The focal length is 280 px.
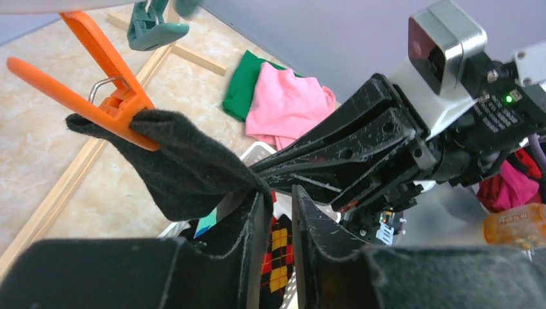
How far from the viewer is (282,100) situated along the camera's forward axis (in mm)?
647

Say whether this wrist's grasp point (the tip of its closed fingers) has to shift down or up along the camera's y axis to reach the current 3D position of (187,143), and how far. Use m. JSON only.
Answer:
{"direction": "up", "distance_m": 0.024}

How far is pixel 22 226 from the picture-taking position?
384mm

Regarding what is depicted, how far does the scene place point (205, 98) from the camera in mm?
613

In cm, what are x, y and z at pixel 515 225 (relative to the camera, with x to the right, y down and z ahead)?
(60.0, 17.9, 69.3)

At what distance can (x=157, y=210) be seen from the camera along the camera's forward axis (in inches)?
18.28

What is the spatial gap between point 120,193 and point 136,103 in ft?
1.32

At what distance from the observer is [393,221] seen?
2.155 feet

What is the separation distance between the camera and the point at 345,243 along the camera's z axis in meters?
0.07

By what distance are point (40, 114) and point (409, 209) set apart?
79.6cm

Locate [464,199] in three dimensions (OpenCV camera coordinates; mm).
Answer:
(544, 130, 801)

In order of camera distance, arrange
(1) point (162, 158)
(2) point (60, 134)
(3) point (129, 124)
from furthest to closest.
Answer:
(2) point (60, 134) > (1) point (162, 158) > (3) point (129, 124)

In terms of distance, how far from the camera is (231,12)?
81.2cm

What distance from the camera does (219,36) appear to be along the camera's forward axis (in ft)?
2.39

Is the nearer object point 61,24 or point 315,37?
point 61,24

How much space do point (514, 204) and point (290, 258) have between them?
68.8 cm

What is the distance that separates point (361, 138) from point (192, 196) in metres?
0.12

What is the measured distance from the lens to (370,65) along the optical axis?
0.75m

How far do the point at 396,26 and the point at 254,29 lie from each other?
1.295ft

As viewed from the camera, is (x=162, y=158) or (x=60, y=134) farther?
(x=60, y=134)

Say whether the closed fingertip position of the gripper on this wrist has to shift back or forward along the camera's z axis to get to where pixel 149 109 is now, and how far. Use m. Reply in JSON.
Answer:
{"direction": "back", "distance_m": 0.029}

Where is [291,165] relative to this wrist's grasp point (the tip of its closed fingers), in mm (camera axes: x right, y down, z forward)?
(10, -12, 54)

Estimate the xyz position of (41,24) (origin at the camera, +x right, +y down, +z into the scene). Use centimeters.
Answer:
(-46.2, -25.5, 53.9)

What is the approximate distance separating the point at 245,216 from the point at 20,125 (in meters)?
0.53

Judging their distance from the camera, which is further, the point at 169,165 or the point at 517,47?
the point at 517,47

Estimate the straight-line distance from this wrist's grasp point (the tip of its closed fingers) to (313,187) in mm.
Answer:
80

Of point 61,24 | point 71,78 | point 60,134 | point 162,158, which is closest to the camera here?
point 162,158
